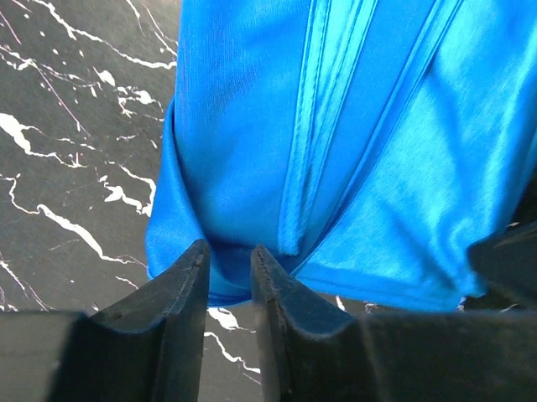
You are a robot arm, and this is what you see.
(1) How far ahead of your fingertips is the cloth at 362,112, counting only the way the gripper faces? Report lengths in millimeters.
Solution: Approx. 49 millimeters
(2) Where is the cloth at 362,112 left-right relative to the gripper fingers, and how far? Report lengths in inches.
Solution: Right: 2 inches
